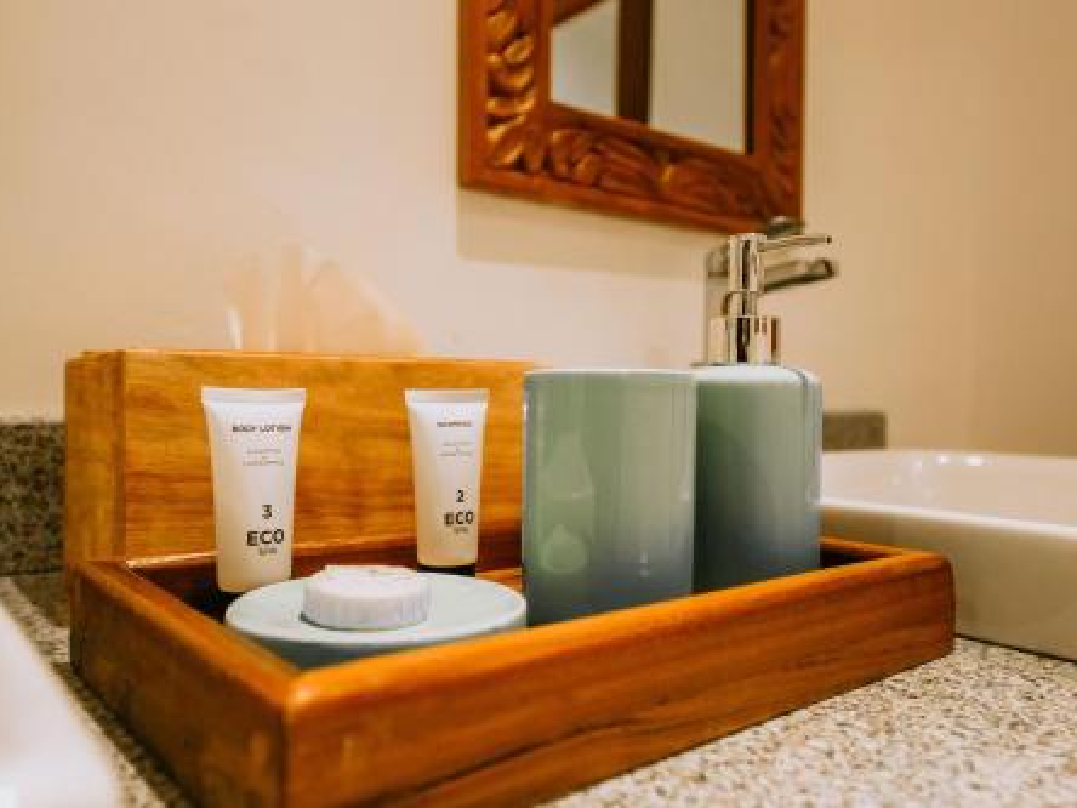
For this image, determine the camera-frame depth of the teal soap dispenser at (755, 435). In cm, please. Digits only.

58.3

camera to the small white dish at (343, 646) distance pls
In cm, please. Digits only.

45.2

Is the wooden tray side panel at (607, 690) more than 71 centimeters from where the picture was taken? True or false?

False.

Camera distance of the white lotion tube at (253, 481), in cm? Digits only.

56.3

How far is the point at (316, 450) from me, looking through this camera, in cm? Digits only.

63.9

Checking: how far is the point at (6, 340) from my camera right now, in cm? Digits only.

74.1

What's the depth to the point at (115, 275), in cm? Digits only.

77.5

